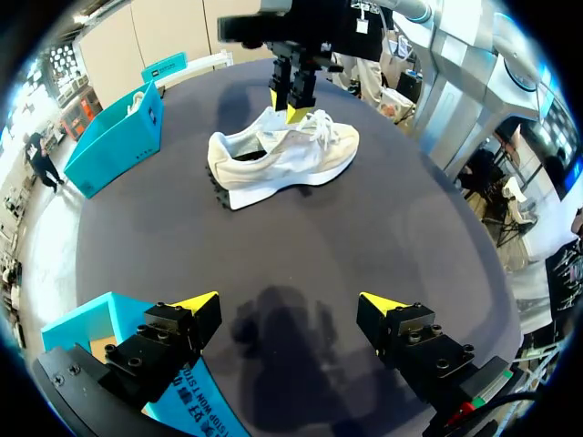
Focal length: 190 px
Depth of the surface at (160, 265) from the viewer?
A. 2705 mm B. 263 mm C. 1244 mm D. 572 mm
B. 263 mm
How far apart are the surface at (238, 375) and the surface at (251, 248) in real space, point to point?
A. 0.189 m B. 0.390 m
A. 0.189 m
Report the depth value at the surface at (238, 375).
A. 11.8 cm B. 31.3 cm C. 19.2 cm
C. 19.2 cm
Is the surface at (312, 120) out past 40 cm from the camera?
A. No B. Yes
A. No
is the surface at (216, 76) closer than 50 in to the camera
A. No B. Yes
B. Yes
